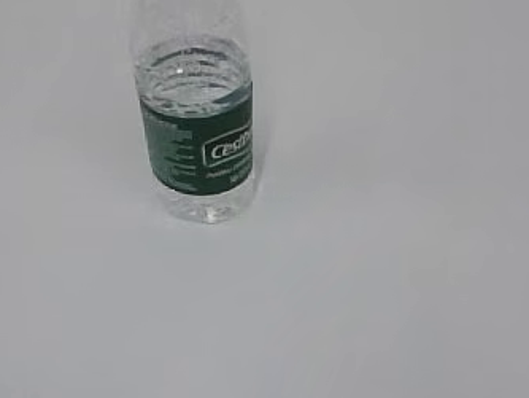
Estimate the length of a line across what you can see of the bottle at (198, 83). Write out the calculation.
Physical size: about 5.9 cm
Edge pixels: (136, 91), (251, 77)
Size in the image = sqrt((251 - 136)^2 + (91 - 77)^2) = 116 px
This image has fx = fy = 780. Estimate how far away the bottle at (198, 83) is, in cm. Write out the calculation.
Depth = focal length * physical size / size in the image = 780 * 5.9 / 116 = 39.7 cm
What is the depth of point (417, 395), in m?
0.39
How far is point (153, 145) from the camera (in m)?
0.42
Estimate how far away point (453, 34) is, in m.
0.57
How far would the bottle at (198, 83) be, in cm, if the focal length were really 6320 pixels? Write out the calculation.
Depth = focal length * physical size / size in the image = 6320 * 5.9 / 116 = 321.4 cm
